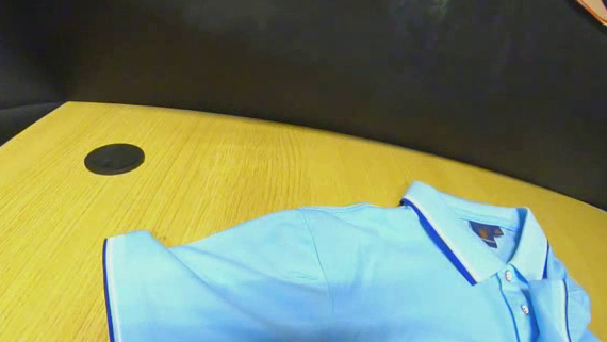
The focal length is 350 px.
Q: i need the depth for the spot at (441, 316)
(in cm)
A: 19.9 centimeters.
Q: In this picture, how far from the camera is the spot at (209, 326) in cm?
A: 14.9 centimeters.
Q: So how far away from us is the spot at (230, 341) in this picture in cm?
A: 14.6 centimeters.
